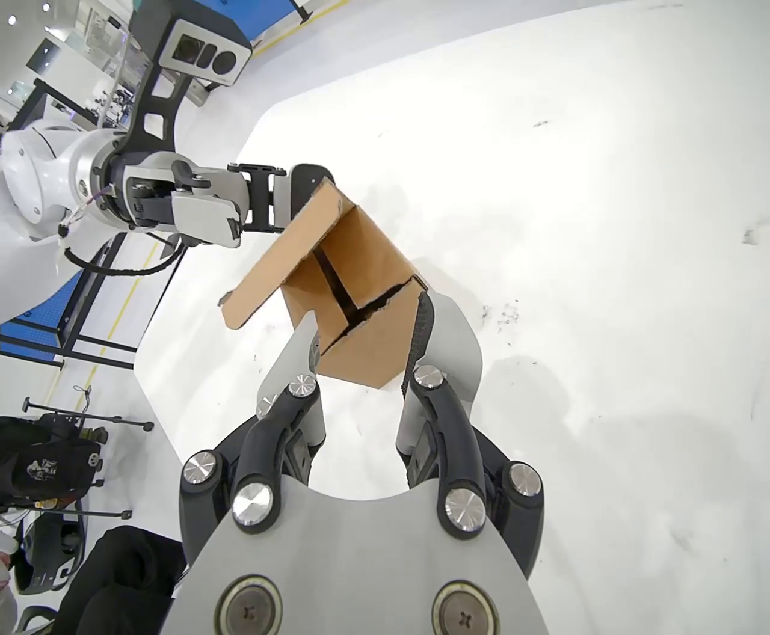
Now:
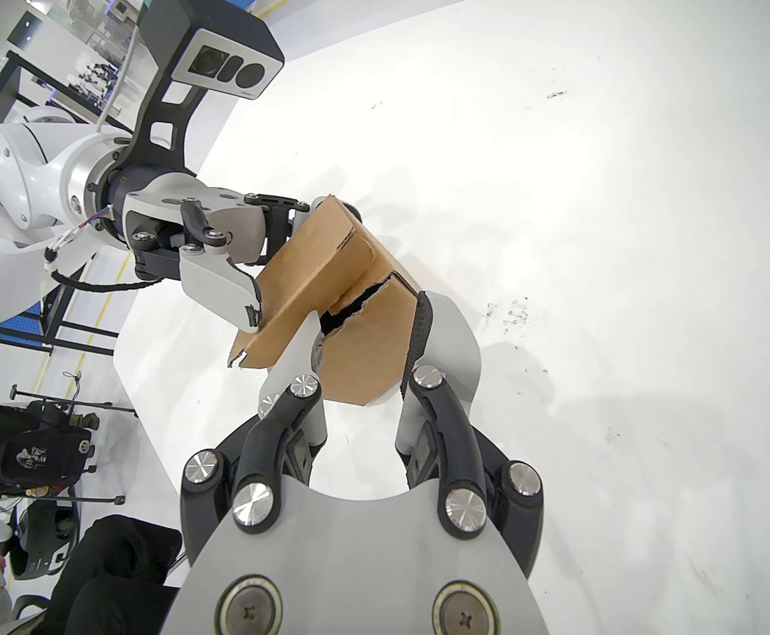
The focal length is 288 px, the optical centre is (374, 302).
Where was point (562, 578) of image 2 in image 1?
[555, 546]
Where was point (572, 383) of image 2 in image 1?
[557, 373]
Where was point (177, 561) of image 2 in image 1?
[183, 576]
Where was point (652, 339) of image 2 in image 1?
[625, 332]
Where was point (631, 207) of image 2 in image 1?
[606, 220]
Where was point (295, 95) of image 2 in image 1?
[308, 124]
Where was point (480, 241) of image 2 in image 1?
[476, 252]
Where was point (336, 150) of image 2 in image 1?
[347, 174]
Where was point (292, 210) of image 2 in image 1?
moved
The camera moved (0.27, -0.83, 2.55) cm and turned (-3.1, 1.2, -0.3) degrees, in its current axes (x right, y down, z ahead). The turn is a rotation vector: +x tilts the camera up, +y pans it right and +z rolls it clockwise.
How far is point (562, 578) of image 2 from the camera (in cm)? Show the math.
Match in image 1: (555, 546)
Lens distortion: too large to triangulate
Depth ≈ 11.5 cm
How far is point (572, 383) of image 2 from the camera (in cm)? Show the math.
Match in image 1: (557, 373)
Lens distortion: too large to triangulate
Depth ≈ 13.9 cm
